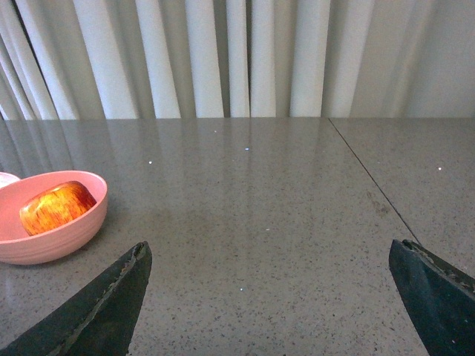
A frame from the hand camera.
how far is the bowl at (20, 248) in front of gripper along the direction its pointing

0.110 metres more.

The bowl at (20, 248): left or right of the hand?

left

